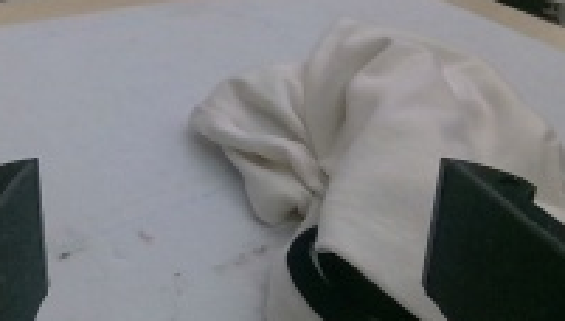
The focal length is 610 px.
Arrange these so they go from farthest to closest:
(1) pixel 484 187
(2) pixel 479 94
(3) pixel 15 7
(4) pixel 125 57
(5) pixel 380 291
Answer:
(3) pixel 15 7
(4) pixel 125 57
(2) pixel 479 94
(5) pixel 380 291
(1) pixel 484 187

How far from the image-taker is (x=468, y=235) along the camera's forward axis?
0.101 m

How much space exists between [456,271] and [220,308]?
0.121 metres

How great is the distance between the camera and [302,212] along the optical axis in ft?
0.833

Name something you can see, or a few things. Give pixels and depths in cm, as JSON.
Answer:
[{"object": "cloth", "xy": [403, 153], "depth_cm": 21.5}]

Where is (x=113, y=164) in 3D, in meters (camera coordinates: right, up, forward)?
(-0.076, -0.002, 0.265)

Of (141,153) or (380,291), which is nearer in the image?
(380,291)

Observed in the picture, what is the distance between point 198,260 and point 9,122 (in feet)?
0.410

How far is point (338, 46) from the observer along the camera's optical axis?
0.903ft

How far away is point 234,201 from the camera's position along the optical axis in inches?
10.28

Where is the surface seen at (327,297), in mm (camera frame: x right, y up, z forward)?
(13, -42, 192)

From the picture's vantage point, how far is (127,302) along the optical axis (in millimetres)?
201

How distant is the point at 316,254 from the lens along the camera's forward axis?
7.73 inches

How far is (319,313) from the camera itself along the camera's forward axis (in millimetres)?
191

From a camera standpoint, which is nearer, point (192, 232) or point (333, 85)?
point (192, 232)

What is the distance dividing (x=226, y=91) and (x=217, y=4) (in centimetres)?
18.8

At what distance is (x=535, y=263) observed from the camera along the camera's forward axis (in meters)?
0.086

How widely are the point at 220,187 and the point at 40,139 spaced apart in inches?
3.44
